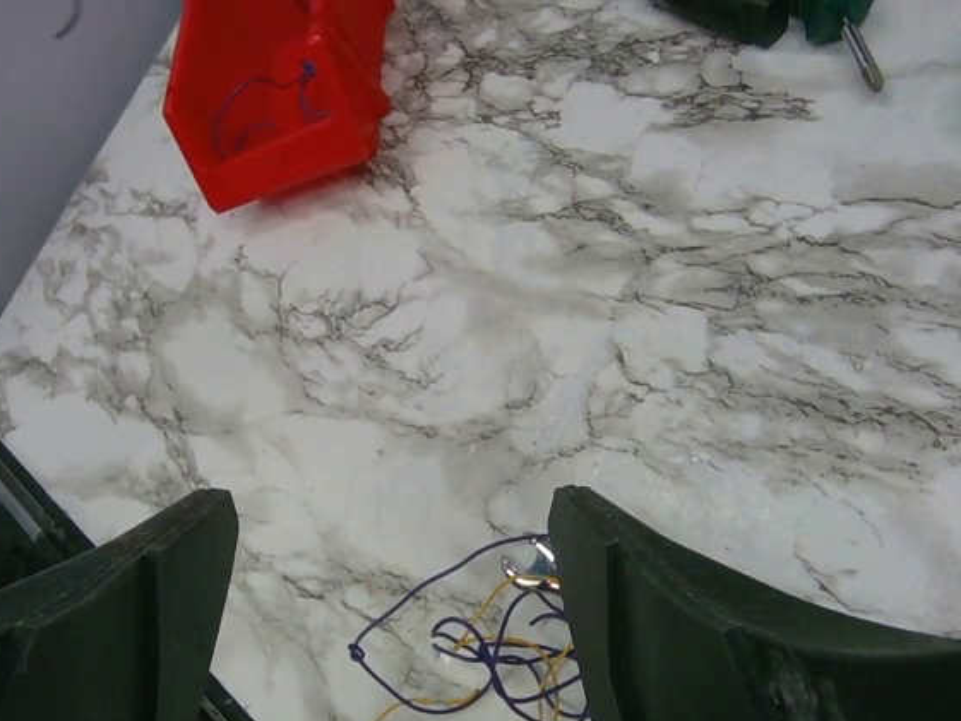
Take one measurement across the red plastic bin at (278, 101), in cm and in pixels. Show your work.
Physical size ≈ 13.8 cm
Edges: (165, 106), (389, 106)
Apparent size = 389 − 165 = 224 px
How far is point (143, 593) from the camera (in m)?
0.100
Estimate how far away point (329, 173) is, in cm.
43.8
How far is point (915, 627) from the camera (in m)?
0.224
